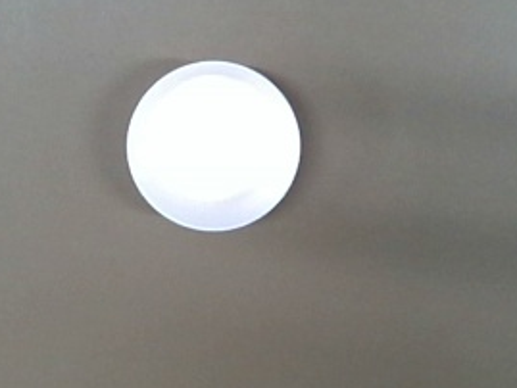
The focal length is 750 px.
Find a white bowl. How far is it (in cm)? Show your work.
Position in the image: (212, 145)
Opposite edges: (125, 146), (300, 146)
Span in the image = 300 - 125 = 175 px
Physical span ~ 12.8 cm
Depth = focal length * physical span / span in the image = 750 * 12.8 / 175 = 54.9 cm
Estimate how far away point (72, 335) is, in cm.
59.2
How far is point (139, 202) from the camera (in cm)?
57.1
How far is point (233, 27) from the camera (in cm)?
54.3
